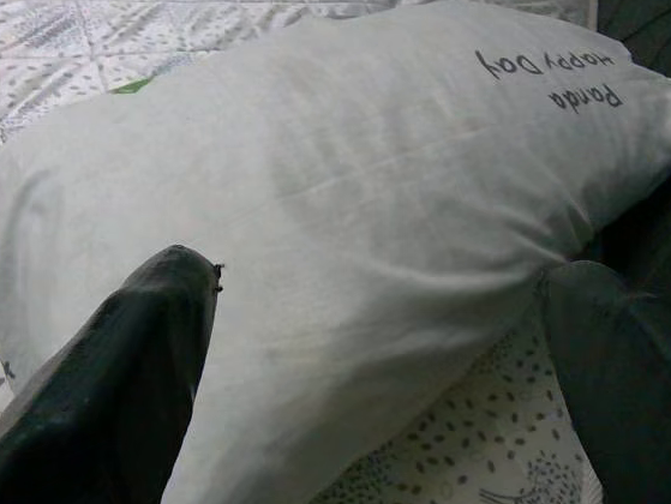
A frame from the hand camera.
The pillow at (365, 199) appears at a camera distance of 27.3 cm.
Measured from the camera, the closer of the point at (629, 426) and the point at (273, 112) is the point at (629, 426).
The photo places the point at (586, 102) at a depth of 37.5 cm.
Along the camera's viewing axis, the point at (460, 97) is 33.3 cm out.
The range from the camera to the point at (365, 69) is 33.6 cm.
